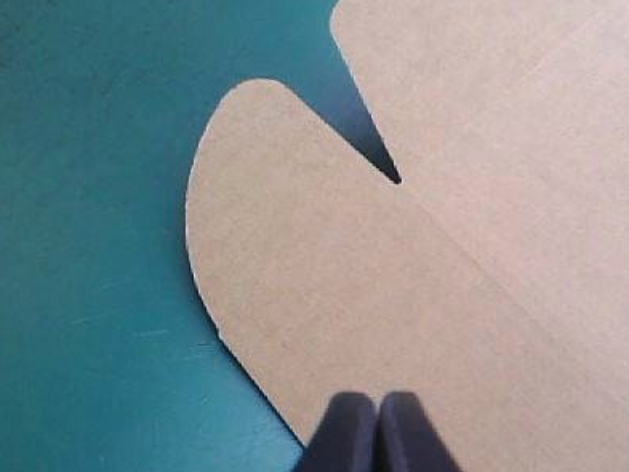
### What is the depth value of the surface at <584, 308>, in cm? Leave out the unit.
30.4

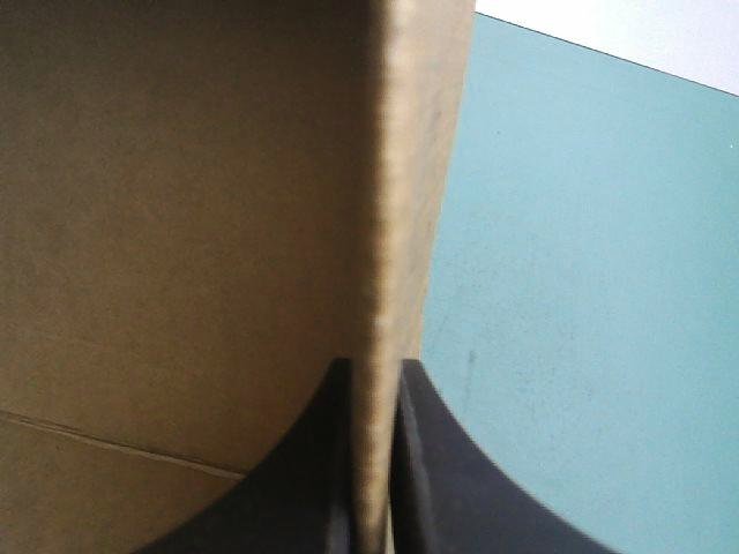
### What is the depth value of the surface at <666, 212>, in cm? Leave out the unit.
55.1

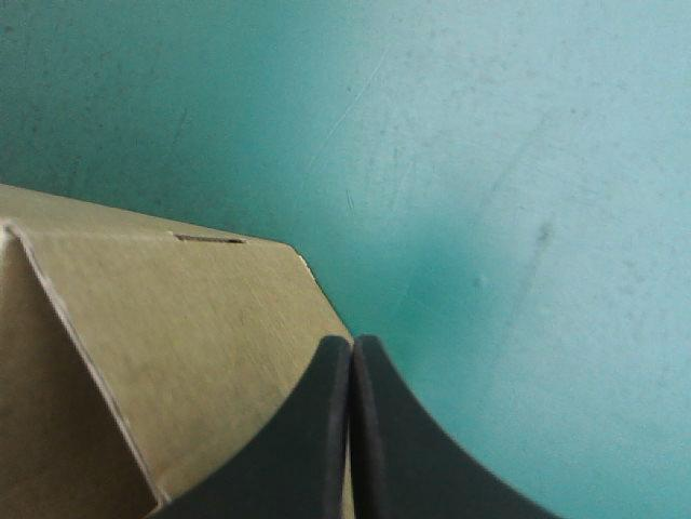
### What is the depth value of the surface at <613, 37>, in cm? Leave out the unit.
25.3

